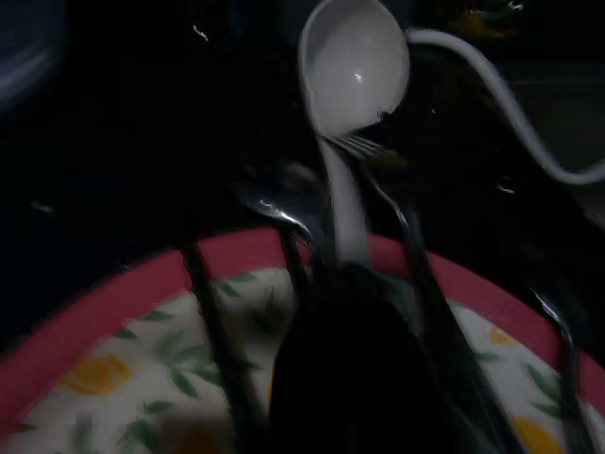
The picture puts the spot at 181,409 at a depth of 4.8 inches.
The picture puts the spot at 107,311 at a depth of 5.1 inches.
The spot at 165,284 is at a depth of 5.5 inches.
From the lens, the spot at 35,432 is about 4.5 inches away.
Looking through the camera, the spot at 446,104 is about 11.1 inches away.
